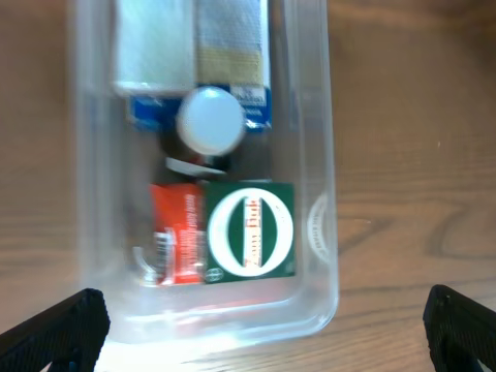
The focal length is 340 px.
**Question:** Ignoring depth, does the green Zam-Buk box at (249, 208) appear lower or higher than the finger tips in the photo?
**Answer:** higher

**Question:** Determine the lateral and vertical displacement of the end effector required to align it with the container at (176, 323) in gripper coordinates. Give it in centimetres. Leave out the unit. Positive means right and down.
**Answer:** (-6.2, 13.6)

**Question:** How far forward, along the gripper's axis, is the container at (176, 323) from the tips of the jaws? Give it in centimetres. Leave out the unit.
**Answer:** 11.4

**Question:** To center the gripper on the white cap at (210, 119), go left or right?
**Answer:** left

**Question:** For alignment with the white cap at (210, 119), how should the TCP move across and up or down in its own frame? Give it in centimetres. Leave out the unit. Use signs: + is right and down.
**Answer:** (-2.1, -3.2)

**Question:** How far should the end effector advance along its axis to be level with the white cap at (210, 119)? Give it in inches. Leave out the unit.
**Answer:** 3.3

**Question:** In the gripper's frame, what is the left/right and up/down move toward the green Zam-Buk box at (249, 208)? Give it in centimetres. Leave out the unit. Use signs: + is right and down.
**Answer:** (-0.5, 4.0)

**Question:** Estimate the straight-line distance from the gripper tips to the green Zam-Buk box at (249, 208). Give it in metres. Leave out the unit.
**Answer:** 0.132

